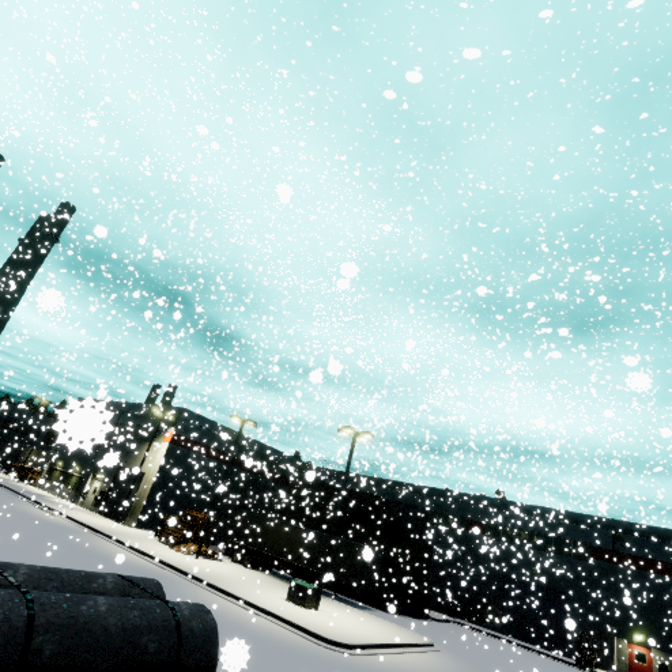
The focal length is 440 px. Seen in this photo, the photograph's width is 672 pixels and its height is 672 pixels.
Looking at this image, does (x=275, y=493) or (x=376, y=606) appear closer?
(x=376, y=606)

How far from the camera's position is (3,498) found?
35.4m

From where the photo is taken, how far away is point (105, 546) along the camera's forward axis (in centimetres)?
2739

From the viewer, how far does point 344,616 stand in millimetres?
25529

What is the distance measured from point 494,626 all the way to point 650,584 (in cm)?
1309

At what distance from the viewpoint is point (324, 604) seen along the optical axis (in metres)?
27.8

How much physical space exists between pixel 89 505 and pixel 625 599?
4819 cm

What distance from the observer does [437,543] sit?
150ft

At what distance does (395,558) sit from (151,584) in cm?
3594

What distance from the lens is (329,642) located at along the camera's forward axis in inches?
752

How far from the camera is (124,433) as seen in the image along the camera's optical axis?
4728 centimetres

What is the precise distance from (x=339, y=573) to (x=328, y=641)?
51.1ft

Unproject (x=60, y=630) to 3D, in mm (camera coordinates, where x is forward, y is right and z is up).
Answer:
(3264, -1998, -2123)

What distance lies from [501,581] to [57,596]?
152ft

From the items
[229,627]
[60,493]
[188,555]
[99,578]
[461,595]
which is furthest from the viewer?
[60,493]

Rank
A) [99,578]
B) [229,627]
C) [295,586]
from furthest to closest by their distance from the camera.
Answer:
[295,586] → [229,627] → [99,578]

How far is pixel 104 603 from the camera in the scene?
3.72 m

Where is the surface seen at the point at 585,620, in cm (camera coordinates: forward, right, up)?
(3701, 2010, -2286)

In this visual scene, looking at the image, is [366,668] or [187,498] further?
[187,498]

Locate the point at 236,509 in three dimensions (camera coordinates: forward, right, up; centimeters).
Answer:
(4230, -952, -1635)

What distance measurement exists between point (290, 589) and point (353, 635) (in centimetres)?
544

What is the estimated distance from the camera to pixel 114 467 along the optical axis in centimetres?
4503

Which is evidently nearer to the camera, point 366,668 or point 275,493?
point 366,668
